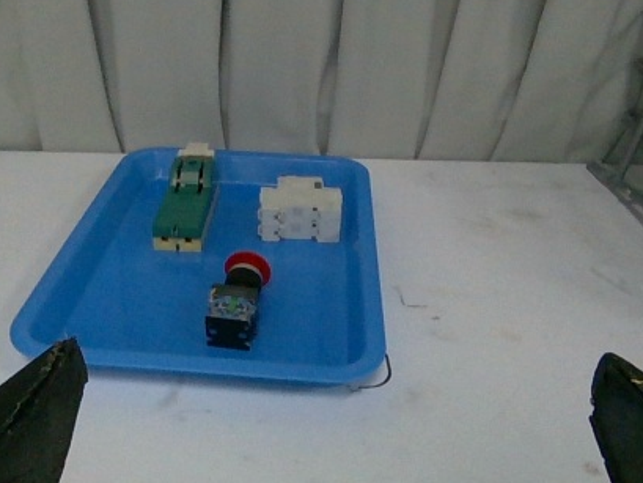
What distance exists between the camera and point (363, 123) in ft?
2.325

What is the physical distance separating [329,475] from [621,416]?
1.019 feet

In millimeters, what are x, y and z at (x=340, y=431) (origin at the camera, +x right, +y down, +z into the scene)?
(11, 122, 411)

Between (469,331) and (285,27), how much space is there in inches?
13.73

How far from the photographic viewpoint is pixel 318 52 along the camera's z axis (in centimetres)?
64.9

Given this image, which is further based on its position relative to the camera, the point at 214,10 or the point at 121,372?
the point at 214,10

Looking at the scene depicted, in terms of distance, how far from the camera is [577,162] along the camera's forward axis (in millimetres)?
761

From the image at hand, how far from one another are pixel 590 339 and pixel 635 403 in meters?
0.446

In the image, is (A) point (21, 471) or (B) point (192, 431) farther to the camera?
(B) point (192, 431)

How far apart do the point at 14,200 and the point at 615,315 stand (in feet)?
1.871

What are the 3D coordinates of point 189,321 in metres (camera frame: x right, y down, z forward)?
(-0.103, 0.062, 0.486)

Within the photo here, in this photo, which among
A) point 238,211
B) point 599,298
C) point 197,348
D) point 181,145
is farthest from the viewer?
point 181,145

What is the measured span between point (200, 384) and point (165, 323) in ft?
0.229

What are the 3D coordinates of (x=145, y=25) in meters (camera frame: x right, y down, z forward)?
(-0.178, -0.218, 0.614)

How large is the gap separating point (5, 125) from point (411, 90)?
45.7 cm

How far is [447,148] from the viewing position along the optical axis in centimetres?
74.0

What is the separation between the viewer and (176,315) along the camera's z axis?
490mm

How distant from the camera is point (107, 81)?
660 mm

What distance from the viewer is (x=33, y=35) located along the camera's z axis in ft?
2.002

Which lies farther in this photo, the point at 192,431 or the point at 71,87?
the point at 71,87

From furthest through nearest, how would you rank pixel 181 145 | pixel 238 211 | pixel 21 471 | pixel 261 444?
pixel 181 145, pixel 238 211, pixel 261 444, pixel 21 471

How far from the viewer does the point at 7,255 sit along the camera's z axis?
0.541 m

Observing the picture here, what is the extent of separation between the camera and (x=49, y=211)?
608 mm
